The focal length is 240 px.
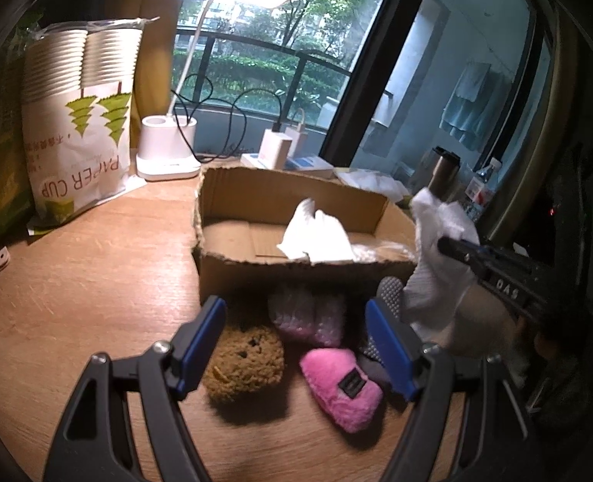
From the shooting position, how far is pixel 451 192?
20.05 inches

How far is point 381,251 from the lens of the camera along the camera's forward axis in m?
0.232

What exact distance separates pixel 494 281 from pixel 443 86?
231.7 centimetres

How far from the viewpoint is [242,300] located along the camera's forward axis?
17.3cm

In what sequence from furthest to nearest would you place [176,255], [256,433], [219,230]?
[219,230], [176,255], [256,433]

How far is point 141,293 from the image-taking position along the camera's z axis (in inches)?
6.52

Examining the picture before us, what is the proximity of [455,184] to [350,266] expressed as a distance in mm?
508

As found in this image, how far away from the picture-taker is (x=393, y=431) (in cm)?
14.0

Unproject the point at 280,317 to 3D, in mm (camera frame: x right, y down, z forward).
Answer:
(-11, 53, 157)

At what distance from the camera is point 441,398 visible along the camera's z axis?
49 millimetres

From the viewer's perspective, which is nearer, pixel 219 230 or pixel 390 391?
pixel 390 391

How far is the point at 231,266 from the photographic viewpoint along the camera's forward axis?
0.480 feet

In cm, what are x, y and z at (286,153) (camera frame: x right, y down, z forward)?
(-1.6, -13.9, 35.7)

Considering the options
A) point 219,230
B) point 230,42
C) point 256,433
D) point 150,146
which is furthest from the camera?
point 230,42

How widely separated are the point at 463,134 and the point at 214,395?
2.039 metres

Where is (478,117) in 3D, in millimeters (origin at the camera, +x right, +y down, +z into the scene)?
(1351, -912, 1174)

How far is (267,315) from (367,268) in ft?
0.301

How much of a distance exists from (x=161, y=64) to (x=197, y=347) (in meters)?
0.386

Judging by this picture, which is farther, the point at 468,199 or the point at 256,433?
the point at 468,199

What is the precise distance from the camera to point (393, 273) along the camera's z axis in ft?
0.722

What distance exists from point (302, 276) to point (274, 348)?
2.28 inches

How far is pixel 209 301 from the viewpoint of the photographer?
104mm

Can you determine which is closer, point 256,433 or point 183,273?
point 256,433
